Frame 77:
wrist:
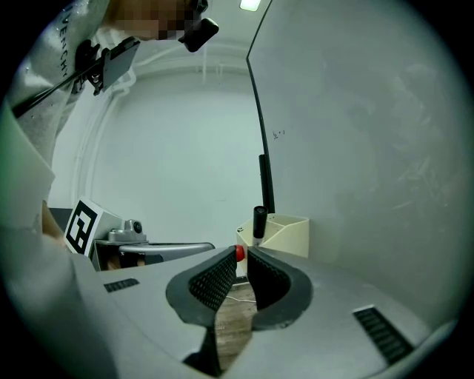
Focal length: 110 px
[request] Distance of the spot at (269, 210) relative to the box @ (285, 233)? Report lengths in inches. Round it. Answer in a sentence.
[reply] A string stretched from the box @ (285, 233) to the spot at (269, 210) would measure 6 inches.
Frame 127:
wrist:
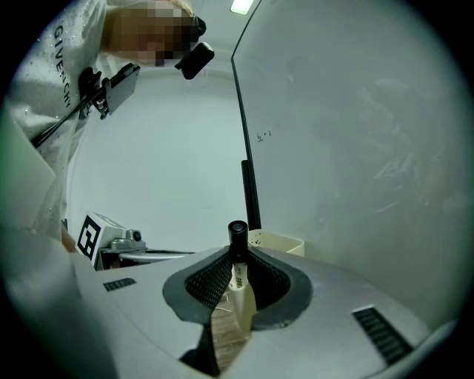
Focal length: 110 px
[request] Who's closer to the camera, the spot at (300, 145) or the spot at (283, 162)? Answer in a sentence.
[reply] In the depth comparison of the spot at (300, 145) and the spot at (283, 162), the closer one is the spot at (300, 145).
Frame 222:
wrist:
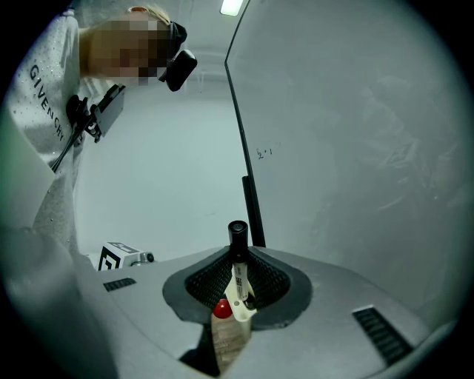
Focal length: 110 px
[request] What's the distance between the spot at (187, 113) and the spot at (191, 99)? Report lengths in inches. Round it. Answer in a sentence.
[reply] A string stretched from the spot at (187, 113) to the spot at (191, 99) would measure 11 inches.
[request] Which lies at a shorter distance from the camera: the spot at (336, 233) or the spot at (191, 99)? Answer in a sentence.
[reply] In the depth comparison of the spot at (336, 233) and the spot at (191, 99), the closer one is the spot at (336, 233).
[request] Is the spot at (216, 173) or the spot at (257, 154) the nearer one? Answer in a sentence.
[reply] Between the spot at (216, 173) and the spot at (257, 154), the one closer to the camera is the spot at (257, 154).
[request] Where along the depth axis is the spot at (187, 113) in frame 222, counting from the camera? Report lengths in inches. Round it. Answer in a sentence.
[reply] The range from the camera to the spot at (187, 113) in frame 222 is 50 inches.
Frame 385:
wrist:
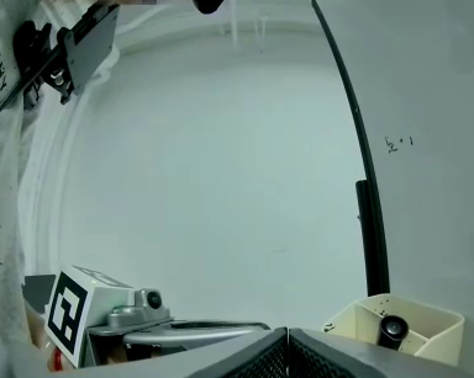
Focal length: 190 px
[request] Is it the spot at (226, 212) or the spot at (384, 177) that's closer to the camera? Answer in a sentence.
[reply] Depth-wise, of the spot at (226, 212) and the spot at (384, 177), the nearer is the spot at (384, 177).
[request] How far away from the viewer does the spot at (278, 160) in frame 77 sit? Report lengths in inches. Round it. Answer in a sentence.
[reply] As far as I can tell, the spot at (278, 160) in frame 77 is 10 inches from the camera.
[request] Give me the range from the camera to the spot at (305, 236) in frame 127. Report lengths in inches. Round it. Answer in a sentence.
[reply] The spot at (305, 236) in frame 127 lies at roughly 5 inches from the camera.
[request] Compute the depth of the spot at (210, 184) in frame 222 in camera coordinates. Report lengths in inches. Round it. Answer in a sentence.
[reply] The camera sees the spot at (210, 184) in frame 222 at a depth of 50 inches.
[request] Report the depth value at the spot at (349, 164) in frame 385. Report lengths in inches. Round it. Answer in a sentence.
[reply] Measured from the camera, the spot at (349, 164) in frame 385 is 53 inches away.
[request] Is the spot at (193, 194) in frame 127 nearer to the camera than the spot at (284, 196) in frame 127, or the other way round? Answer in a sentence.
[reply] Of the spot at (284, 196) in frame 127 and the spot at (193, 194) in frame 127, nearest the camera position is the spot at (284, 196) in frame 127.
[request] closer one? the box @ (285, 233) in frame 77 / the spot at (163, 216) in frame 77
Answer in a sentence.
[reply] The box @ (285, 233) in frame 77 and the spot at (163, 216) in frame 77 differ in depth, and the closer of them is the box @ (285, 233) in frame 77.
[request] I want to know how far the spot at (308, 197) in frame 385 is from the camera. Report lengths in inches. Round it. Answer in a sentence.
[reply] Along the camera's viewing axis, the spot at (308, 197) in frame 385 is 51 inches out.
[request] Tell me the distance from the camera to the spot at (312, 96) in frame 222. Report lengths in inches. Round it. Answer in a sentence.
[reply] The camera sees the spot at (312, 96) in frame 222 at a depth of 4 inches.
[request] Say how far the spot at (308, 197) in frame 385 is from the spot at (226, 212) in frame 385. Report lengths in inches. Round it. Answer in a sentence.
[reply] distance from the spot at (308, 197) in frame 385 to the spot at (226, 212) in frame 385 is roughly 23 inches
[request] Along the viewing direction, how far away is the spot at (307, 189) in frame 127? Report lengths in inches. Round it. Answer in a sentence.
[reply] From the lens, the spot at (307, 189) in frame 127 is about 5 inches away.
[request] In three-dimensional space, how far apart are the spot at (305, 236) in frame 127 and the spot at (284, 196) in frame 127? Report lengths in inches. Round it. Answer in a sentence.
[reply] The distance from the spot at (305, 236) in frame 127 to the spot at (284, 196) in frame 127 is 3 inches.
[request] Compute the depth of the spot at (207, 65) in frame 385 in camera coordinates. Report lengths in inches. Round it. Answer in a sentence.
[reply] Measured from the camera, the spot at (207, 65) in frame 385 is 70 inches away.
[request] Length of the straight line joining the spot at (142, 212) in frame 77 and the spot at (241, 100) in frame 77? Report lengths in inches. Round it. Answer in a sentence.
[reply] The spot at (142, 212) in frame 77 and the spot at (241, 100) in frame 77 are 84 inches apart.
